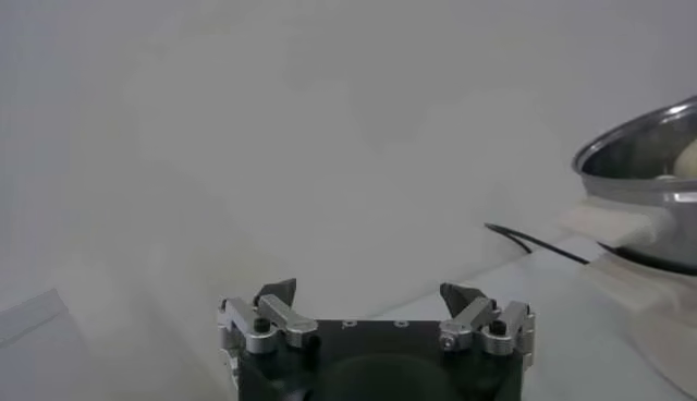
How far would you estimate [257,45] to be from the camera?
58.2 cm

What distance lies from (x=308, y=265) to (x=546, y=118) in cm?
50.6

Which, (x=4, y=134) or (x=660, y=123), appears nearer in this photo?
(x=660, y=123)

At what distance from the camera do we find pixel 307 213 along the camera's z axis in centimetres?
63.7

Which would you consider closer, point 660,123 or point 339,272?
point 660,123

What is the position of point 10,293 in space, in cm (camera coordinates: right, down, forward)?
(-58.9, 15.8, 61.5)

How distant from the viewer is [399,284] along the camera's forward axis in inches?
26.70

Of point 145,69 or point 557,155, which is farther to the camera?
point 557,155

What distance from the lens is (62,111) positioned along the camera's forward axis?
0.571 meters

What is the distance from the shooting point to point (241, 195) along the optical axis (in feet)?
2.036

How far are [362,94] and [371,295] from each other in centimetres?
36.7

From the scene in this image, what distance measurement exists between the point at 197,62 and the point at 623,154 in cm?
60.4

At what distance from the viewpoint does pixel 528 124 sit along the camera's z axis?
0.643m

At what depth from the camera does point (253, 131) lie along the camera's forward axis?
0.603 metres

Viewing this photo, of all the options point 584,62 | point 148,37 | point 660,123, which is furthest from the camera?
point 584,62

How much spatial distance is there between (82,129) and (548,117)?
798 mm

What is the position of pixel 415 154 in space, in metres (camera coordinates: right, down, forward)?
(0.115, -0.085, 0.636)

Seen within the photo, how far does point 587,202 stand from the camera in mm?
316

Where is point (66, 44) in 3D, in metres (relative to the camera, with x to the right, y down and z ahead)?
(-0.445, -0.247, 0.556)

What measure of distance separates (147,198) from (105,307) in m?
0.219

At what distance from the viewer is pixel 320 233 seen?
2.120 feet

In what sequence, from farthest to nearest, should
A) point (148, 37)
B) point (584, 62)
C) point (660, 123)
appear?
point (584, 62) → point (148, 37) → point (660, 123)

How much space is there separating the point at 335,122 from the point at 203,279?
1.201 ft
